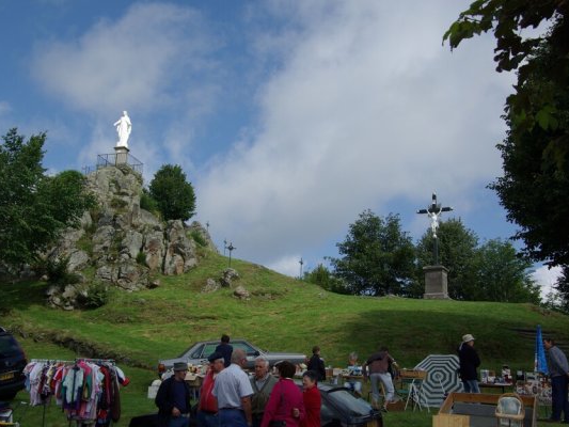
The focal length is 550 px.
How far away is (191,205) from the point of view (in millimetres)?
53699

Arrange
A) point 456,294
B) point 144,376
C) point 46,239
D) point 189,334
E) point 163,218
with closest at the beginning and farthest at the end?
point 144,376
point 189,334
point 46,239
point 163,218
point 456,294

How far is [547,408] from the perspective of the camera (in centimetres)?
1250

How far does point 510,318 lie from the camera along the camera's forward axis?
2711 cm

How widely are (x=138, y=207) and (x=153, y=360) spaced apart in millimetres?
25034

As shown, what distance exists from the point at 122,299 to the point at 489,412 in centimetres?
2780

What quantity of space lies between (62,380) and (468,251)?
57.1 metres

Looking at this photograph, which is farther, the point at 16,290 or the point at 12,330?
the point at 16,290

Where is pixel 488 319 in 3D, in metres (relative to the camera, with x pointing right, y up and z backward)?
(9.70, -5.06, -26.44)

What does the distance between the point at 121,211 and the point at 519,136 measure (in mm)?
42279

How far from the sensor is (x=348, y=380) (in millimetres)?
15393

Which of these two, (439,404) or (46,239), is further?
(46,239)

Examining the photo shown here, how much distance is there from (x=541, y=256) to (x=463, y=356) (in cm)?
985

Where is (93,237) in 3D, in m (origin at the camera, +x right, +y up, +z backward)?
(-13.92, -1.75, -39.59)

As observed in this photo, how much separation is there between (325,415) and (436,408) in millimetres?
6508

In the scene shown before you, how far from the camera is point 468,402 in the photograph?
27.4ft

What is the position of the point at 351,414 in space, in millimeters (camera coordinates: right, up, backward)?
(993, -2979, -8156)

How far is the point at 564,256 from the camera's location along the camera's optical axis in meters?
19.5

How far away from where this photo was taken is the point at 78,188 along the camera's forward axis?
34.6 meters

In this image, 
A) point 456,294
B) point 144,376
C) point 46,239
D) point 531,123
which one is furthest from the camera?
point 456,294

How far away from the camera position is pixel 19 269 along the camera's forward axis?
36969 mm

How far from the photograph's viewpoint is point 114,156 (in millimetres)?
54135
